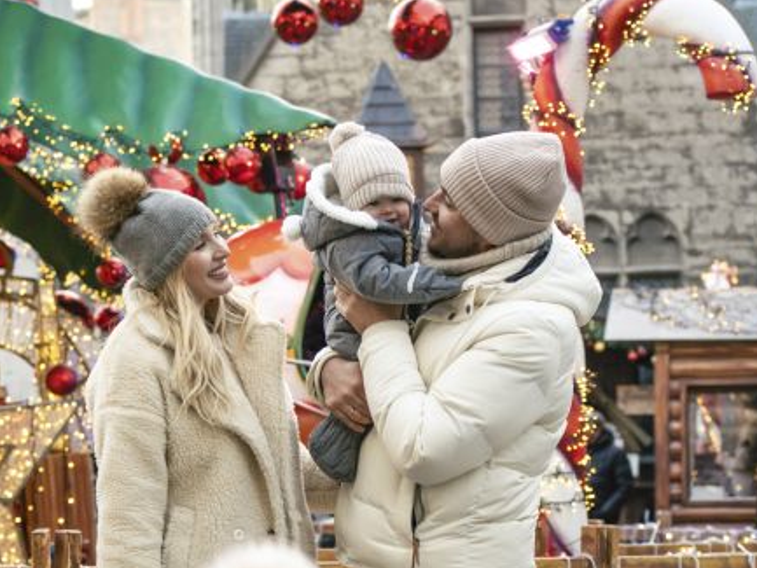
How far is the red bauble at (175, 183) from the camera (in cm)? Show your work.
Endpoints: (146, 175), (203, 192)
True size ≈ 28.8 cm
Size in pixels = √((203 − 146)² + (192 − 175)²) = 59 px
Focal length ≈ 2010 px
Depth = focal length × true size / size in pixels = 2010 × 28.8 / 59 = 981.2 cm
